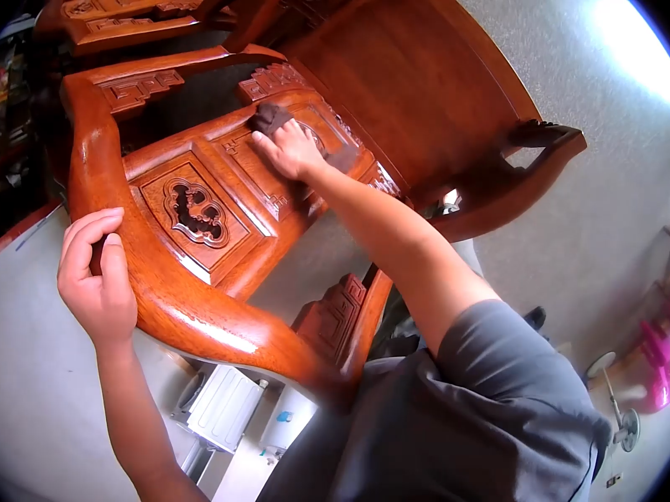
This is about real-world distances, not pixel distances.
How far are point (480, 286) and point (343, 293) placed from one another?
23.0cm

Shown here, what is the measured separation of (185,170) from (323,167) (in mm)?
211

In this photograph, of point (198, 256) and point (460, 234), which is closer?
point (198, 256)

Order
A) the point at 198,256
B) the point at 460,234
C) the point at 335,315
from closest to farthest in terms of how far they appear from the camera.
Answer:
the point at 198,256 < the point at 335,315 < the point at 460,234

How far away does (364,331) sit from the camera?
0.41 meters

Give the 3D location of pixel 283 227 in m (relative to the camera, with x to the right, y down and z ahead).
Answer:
(-0.081, -0.036, 0.399)

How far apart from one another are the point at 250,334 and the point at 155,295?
0.371ft

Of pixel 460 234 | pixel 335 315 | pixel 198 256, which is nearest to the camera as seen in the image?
pixel 198 256

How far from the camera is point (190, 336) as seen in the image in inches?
8.78

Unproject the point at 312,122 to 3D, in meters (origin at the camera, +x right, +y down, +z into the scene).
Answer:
(-0.048, -0.291, 0.532)

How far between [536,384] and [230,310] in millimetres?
297

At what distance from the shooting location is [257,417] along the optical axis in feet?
5.91

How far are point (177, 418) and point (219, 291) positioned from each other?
218.9 centimetres

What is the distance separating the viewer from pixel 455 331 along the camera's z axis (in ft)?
0.66

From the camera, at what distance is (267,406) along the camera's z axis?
6.019 feet

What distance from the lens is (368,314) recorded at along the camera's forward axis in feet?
1.46

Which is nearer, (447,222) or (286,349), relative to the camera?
(286,349)

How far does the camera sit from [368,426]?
19.8 cm

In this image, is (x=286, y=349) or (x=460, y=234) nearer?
(x=286, y=349)

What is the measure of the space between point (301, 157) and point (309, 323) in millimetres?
258

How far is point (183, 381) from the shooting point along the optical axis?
220.7 centimetres

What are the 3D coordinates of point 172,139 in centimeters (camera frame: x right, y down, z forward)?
(-22.9, -16.1, 29.0)

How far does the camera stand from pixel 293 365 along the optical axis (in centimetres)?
28.5
